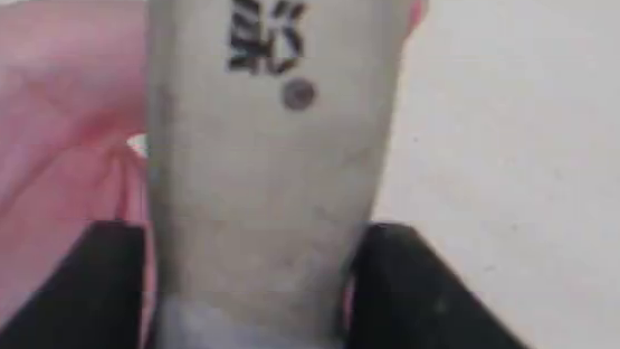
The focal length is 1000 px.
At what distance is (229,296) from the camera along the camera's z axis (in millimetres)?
110

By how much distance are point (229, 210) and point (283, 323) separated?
0.052 ft

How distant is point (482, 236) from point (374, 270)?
7.03 inches

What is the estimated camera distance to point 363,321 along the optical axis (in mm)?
109

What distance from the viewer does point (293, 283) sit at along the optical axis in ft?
0.361

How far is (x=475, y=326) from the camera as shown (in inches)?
3.74

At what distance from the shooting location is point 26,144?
0.500 feet

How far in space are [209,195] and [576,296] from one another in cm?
19.4

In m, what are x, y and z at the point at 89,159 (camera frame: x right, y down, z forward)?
(-0.036, -0.002, 0.164)

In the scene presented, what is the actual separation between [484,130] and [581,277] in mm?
47

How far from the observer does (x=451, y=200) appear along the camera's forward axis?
282 mm

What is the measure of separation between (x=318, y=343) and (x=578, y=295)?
177 mm

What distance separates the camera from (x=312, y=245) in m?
0.108

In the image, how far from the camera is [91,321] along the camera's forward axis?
90 mm

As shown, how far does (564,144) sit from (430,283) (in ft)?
0.650

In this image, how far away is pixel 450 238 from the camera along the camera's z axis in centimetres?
27.9

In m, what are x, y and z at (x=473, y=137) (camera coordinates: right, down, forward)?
(0.046, -0.011, 0.289)

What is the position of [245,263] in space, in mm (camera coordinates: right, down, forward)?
(-7, 9, 108)
